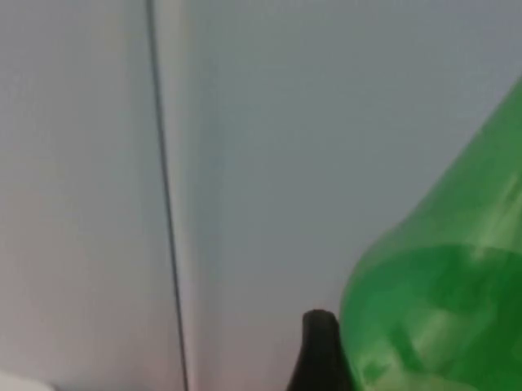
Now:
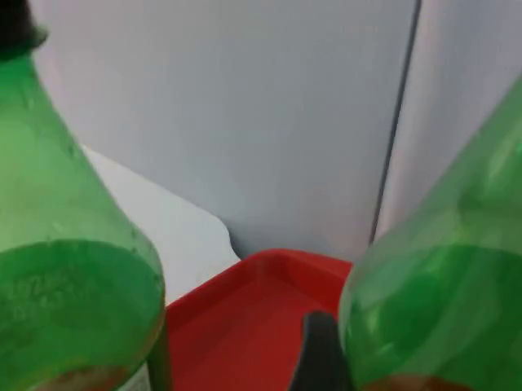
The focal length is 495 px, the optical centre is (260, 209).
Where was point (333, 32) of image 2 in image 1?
[95, 239]
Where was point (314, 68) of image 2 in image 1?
[88, 262]
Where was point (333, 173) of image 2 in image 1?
[130, 332]
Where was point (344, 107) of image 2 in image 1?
[123, 287]
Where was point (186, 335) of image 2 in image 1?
out of view
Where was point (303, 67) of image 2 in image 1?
[78, 262]
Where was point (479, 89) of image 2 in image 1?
[217, 272]
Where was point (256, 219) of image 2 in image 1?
[74, 375]
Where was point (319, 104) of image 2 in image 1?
[101, 287]
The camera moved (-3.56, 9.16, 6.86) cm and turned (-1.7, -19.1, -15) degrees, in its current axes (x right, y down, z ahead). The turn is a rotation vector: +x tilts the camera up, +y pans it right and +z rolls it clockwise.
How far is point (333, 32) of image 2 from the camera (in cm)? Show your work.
In image 1: (95, 239)
Lens distortion: small
Corrected for the turn = (95, 239) rotated by (1.7, 19.1, 15) degrees = (264, 203)
Parallax in y = 203 - 32 = 171 px
Pixels from centre = 203 - 209 = -6 px
Depth = (focal length × move down - pixels from centre × move ahead) / parallax = (495 × 9.16 - (-6) × 6.86) / 171 = (4534.2 - (-41.16)) / 171 = 4575.36 / 171 = 26.8 cm
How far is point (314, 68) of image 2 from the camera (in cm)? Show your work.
In image 1: (88, 262)
Lens distortion: small
Corrected for the turn = (88, 262) rotated by (1.7, 19.1, 15) degrees = (252, 222)
Parallax in y = 222 - 68 = 154 px
Pixels from centre = 222 - 209 = 13 px
Depth = (focal length × move down - pixels from centre × move ahead) / parallax = (495 × 9.16 - 13 × 6.86) / 154 = (4534.2 - 89.18) / 154 = 4445.02 / 154 = 28.9 cm
